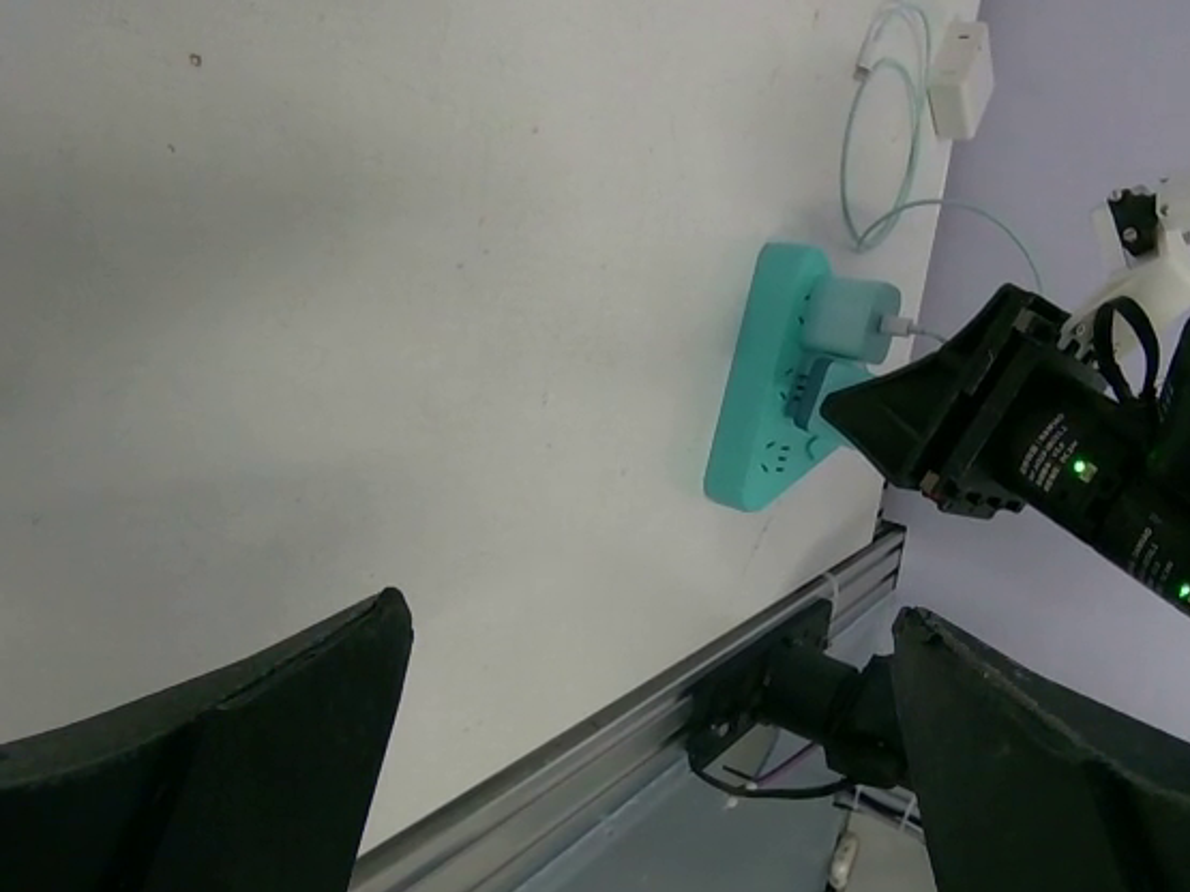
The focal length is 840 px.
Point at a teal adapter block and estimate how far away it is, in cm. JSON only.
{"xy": [807, 316], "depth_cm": 46.3}
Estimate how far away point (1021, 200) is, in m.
0.73
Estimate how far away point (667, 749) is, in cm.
54.1
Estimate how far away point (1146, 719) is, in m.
0.77
